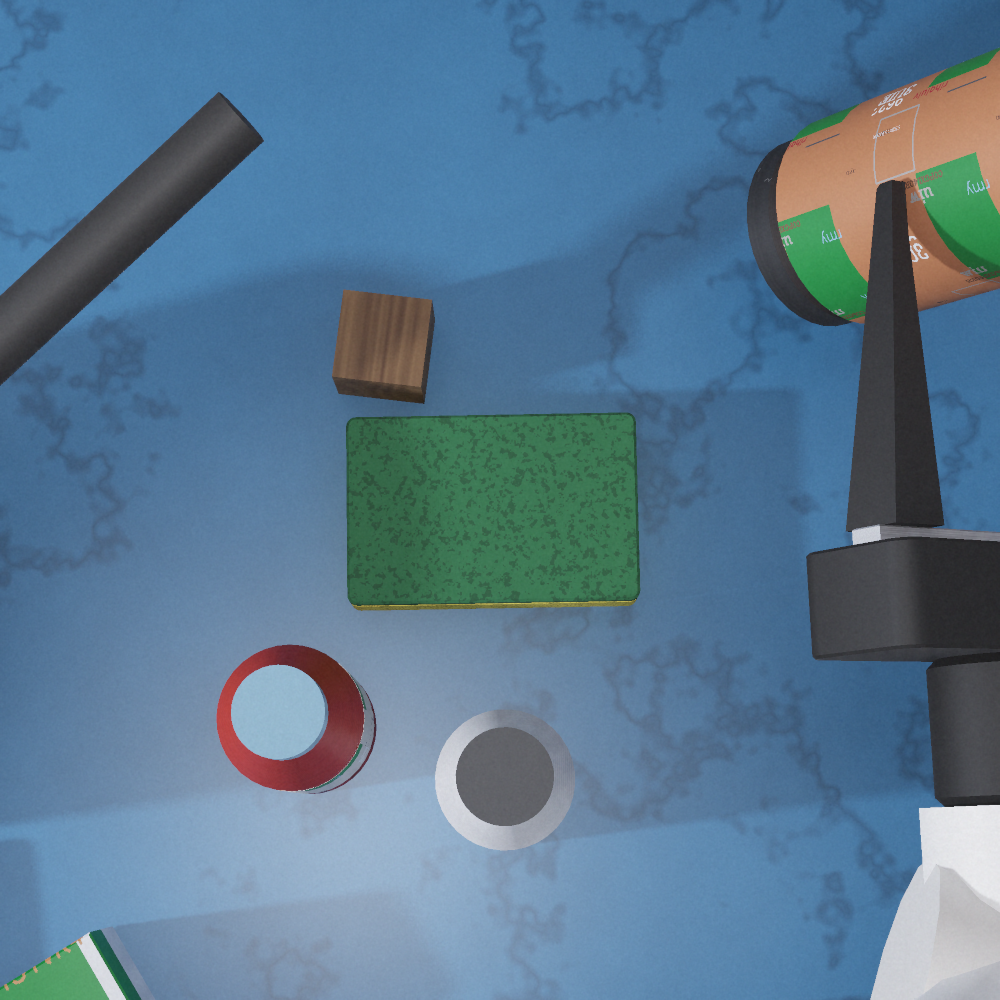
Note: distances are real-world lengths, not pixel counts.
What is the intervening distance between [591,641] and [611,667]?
12 mm

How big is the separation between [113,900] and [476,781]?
0.203 m

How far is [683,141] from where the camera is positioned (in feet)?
2.799

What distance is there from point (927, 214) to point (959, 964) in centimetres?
23.2

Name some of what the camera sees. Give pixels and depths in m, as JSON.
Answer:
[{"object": "block", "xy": [383, 346], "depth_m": 0.808}, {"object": "jar", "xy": [844, 174], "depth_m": 0.726}]

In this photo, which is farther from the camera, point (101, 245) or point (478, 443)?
point (478, 443)

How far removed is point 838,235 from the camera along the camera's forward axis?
731 mm

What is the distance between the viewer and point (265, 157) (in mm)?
853

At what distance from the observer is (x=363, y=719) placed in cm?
74.8

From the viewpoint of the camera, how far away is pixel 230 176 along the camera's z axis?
0.852 meters

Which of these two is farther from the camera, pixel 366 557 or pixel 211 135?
pixel 366 557

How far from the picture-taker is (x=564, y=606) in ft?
2.698

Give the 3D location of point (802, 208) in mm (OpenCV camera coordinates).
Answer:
(101, -98, 741)

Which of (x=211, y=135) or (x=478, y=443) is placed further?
(x=478, y=443)

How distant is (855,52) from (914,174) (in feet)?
0.567

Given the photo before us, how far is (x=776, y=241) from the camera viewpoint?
758 mm

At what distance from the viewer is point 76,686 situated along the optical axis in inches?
32.42

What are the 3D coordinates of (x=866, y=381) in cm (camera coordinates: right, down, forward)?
(11.4, -3.7, 69.0)
